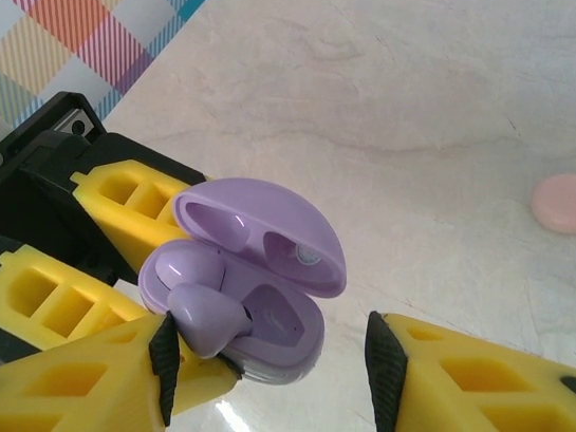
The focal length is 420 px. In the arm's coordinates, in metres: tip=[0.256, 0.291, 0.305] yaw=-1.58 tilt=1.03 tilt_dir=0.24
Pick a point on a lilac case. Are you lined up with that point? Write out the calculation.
Lilac case: pixel (278, 246)
Spot straight below the gripper: (282, 340)
Gap right in the image ≈ 0.002 m
Gap up in the image ≈ 0.021 m
Image right, in the arm's axes = (cos(yaw), sin(yaw)) = (cos(-1.58), sin(-1.58)) = (-0.009, -1.000)
Image up, in the arm's axes = (-sin(yaw), cos(yaw)) = (1.000, -0.009)
Move = gap right × image right + gap up × image up = 0.002 × (-0.009, -1.000) + 0.021 × (1.000, -0.009) = (0.021, -0.002) m
New position = tip + move = (0.256, 0.291) + (0.021, -0.002) = (0.277, 0.289) m
Length of the move = √(0.021² + (-0.002)²) = 0.021 m
Lined up (within 0.02 m)? 0.021 ≥ 0.02, so no
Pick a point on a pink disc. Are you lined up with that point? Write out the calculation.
Pink disc: pixel (568, 204)
Spot straight below the gripper: (282, 340)
Gap right in the image ≈ 0.142 m
Gap up in the image ≈ 0.126 m
Image right, in the arm's axes = (cos(yaw), sin(yaw)) = (cos(-1.58), sin(-1.58)) = (-0.009, -1.000)
Image up, in the arm's axes = (-sin(yaw), cos(yaw)) = (1.000, -0.009)
Move = gap right × image right + gap up × image up = 0.142 × (-0.009, -1.000) + 0.126 × (1.000, -0.009) = (0.125, -0.143) m
New position = tip + move = (0.256, 0.291) + (0.125, -0.143) = (0.381, 0.148) m
Length of the move = √(0.125² + (-0.143)²) = 0.190 m
Lined up (within 0.02 m)? 0.190 ≥ 0.02, so no
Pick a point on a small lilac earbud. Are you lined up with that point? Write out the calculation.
Small lilac earbud: pixel (189, 265)
Spot straight below the gripper: (282, 340)
Gap right in the image ≈ -0.017 m
Gap up in the image ≈ 0.016 m
Image right, in the arm's axes = (cos(yaw), sin(yaw)) = (cos(-1.58), sin(-1.58)) = (-0.009, -1.000)
Image up, in the arm's axes = (-sin(yaw), cos(yaw)) = (1.000, -0.009)
Move = gap right × image right + gap up × image up = -0.017 × (-0.009, -1.000) + 0.016 × (1.000, -0.009) = (0.016, 0.017) m
New position = tip + move = (0.256, 0.291) + (0.016, 0.017) = (0.272, 0.308) m
Length of the move = √(0.016² + 0.017²) = 0.023 m
Lined up (within 0.02 m)? 0.023 ≥ 0.02, so no
